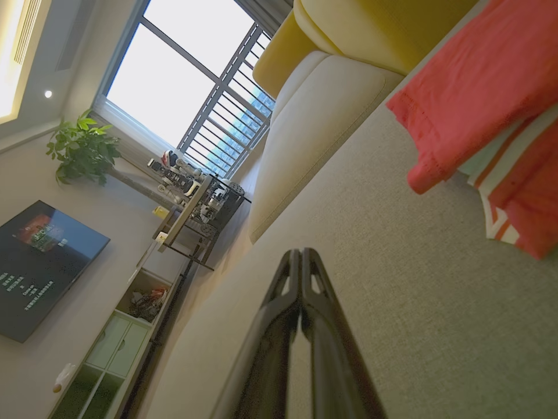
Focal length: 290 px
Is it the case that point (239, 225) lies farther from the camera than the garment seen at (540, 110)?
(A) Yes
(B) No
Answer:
(A)
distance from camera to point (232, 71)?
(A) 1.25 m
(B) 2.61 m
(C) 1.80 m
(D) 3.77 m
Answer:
(D)
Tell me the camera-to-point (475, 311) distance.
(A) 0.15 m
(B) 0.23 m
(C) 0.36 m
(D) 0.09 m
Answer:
(A)
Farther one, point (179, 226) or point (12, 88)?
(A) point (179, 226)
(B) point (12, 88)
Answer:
(B)
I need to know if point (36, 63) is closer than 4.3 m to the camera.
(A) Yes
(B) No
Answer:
(A)
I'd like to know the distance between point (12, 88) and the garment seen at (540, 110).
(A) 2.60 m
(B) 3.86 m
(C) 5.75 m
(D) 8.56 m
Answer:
(B)
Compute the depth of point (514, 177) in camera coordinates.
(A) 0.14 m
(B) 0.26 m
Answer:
(A)
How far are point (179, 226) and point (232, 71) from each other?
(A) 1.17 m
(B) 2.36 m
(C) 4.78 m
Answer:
(B)
